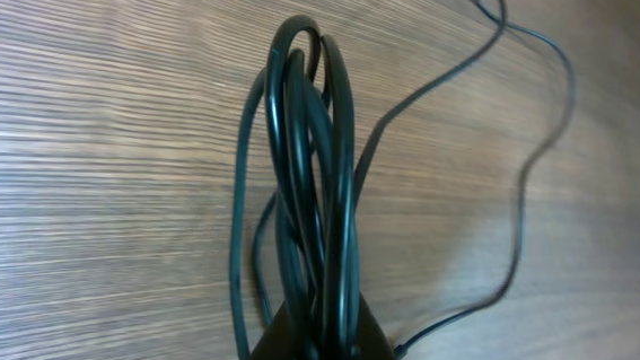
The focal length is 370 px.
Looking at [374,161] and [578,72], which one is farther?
[578,72]

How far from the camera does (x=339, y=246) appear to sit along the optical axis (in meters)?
0.07

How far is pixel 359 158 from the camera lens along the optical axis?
0.22m

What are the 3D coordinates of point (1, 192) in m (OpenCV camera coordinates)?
(-0.114, 0.004, 0.133)

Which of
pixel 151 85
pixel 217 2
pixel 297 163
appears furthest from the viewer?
pixel 217 2

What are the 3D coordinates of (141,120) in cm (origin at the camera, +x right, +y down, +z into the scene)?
(-7.8, -2.6, 16.0)

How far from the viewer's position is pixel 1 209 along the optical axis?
132mm

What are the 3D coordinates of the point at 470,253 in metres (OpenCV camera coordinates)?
(0.108, 0.053, 0.260)

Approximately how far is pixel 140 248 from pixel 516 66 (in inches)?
13.59

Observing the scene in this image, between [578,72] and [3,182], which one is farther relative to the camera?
[578,72]

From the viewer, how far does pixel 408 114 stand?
0.817 ft

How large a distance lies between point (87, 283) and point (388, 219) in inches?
6.18

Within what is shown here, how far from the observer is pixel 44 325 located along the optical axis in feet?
0.44

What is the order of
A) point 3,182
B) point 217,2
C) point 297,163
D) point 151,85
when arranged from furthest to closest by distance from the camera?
point 217,2
point 151,85
point 3,182
point 297,163

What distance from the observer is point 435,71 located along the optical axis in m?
0.27

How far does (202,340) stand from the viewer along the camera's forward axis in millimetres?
160

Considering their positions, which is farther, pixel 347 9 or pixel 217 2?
pixel 347 9

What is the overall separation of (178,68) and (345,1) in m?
0.12

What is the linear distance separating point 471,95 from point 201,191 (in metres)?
0.23

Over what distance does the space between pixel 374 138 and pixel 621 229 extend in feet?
1.20

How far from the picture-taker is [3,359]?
0.13m

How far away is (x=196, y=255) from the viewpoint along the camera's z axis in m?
0.16

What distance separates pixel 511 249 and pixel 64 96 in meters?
0.30
